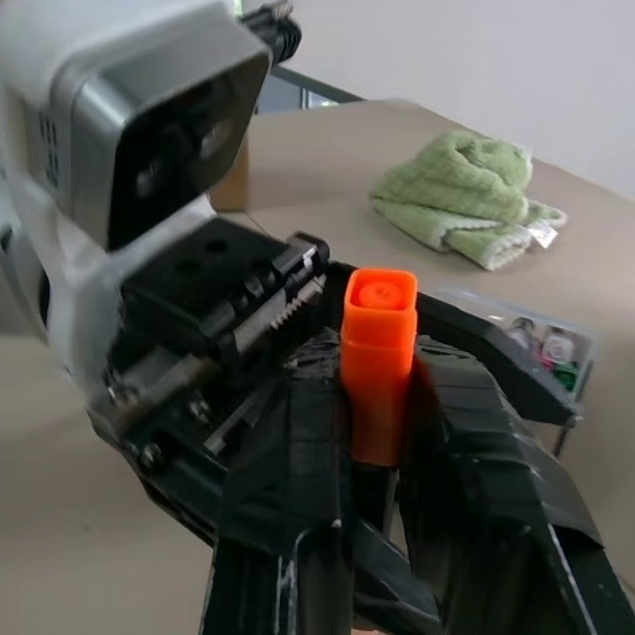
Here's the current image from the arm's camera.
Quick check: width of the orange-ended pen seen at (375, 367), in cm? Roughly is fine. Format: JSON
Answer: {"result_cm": 1}
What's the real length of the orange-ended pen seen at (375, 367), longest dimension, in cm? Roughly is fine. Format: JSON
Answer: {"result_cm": 3}
